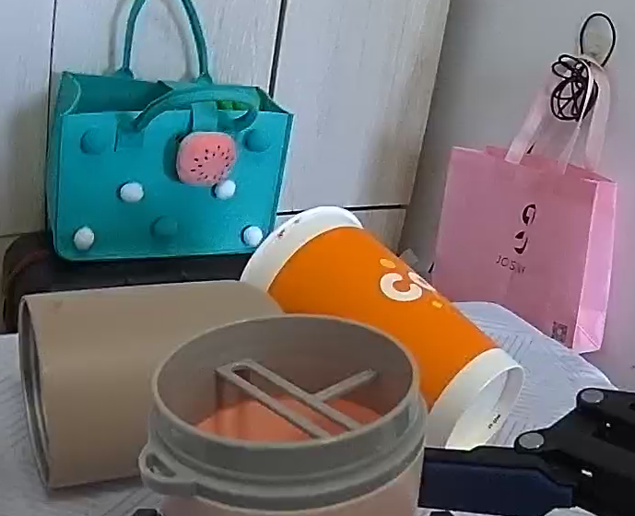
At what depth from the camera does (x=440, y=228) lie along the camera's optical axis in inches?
44.66

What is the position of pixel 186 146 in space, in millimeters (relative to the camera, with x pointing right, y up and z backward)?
(-149, 132, -783)

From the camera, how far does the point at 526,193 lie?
1.016m

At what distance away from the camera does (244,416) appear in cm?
14.8

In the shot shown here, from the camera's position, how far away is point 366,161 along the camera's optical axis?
124.1cm

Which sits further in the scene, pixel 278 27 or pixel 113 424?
pixel 278 27

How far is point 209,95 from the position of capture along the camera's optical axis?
835 mm

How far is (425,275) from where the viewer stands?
125.1cm

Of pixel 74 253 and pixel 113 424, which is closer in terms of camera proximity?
pixel 113 424

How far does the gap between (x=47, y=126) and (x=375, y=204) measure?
63.2cm

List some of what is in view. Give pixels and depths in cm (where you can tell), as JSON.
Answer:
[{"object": "tan cylindrical cup", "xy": [133, 386], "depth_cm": 23.4}, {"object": "orange paper cup", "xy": [386, 322]}]

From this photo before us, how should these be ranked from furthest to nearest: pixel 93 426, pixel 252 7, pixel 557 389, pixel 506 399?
pixel 252 7, pixel 557 389, pixel 506 399, pixel 93 426

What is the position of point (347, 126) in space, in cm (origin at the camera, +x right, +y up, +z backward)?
(5.3, 23.0, -118.7)

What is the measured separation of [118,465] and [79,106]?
2.201 ft

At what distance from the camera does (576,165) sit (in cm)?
97.2

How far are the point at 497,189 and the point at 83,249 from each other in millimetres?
621

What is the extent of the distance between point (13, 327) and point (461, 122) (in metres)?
0.845

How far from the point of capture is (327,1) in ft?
3.492
